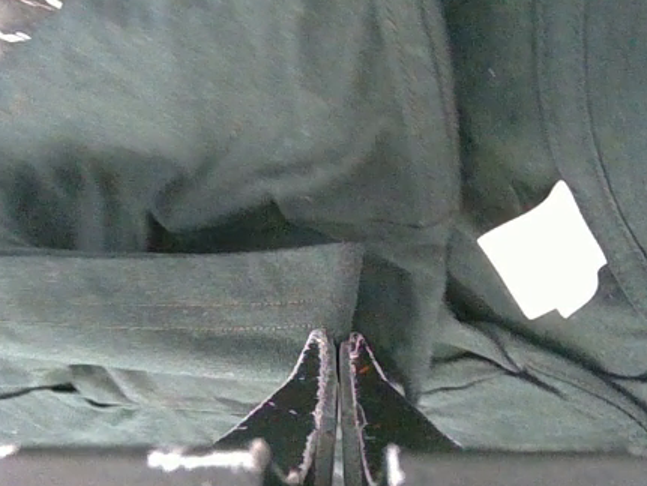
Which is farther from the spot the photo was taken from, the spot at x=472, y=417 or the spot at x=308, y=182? the spot at x=472, y=417
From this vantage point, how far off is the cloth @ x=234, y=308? 17.6 cm
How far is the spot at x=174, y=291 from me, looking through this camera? 18.3 cm
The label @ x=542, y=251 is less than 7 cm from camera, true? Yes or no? no
